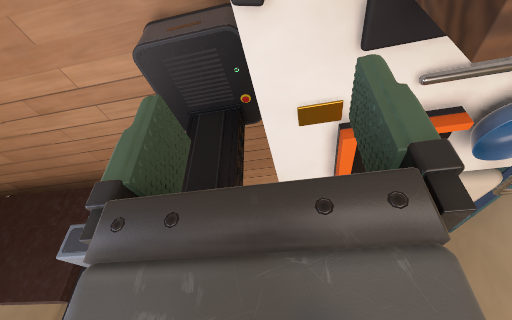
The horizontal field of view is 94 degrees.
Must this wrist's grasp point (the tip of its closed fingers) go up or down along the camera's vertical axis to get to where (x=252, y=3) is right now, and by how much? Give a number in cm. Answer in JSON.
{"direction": "up", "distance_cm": 17.8}

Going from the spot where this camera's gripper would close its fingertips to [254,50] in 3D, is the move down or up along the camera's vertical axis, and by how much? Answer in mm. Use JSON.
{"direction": "up", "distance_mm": 147}

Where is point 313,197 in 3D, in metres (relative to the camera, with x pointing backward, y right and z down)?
(-0.064, 0.015, 0.010)

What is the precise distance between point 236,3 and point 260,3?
3.2 cm

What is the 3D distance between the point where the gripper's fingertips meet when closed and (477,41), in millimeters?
190

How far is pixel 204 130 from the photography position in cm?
109.2

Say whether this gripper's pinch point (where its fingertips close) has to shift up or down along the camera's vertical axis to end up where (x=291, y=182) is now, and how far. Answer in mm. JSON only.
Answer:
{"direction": "down", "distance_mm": 35}

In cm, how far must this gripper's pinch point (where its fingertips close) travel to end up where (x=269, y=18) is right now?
27.9

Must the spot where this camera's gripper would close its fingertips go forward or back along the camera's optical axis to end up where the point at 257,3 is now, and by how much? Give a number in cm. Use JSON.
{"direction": "forward", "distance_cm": 18.8}

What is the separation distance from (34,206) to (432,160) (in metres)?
2.653

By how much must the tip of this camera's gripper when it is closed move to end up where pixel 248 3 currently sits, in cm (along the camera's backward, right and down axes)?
(-18.8, -1.2, -17.8)

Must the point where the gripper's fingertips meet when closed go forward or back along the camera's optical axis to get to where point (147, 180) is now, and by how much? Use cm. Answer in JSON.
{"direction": "back", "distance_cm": 2.7}

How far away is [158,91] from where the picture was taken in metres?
1.074

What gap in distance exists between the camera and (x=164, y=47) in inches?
35.71

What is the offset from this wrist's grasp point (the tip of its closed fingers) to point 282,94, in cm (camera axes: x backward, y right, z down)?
(-32.8, 4.9, -9.6)

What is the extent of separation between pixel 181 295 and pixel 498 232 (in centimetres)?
226.0

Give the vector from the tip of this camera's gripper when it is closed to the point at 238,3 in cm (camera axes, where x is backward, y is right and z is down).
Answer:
(-18.8, -2.5, -17.8)

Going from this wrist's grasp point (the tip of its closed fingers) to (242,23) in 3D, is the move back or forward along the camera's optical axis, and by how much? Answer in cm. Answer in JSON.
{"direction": "forward", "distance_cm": 22.2}

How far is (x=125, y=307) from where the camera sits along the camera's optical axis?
0.189 feet

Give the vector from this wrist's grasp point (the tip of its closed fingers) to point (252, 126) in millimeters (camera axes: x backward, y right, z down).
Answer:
(-1498, -26, -199)
